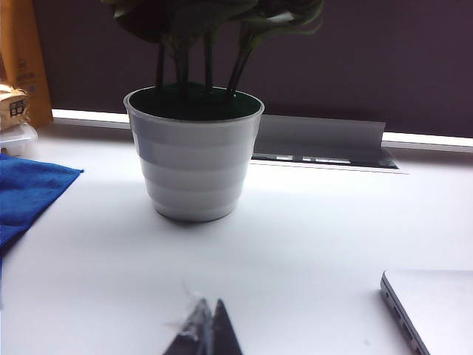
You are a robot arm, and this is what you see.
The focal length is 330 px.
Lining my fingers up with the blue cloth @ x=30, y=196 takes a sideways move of 256 mm left.
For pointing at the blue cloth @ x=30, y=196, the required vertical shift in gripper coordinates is down.
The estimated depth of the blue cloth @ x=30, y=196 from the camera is 417 mm.
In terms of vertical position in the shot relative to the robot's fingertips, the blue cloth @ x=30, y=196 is further up.
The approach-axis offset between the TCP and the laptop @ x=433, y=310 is 127 mm.
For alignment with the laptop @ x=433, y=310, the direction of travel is right.
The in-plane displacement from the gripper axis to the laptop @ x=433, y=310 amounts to 165 mm right and 150 mm down.
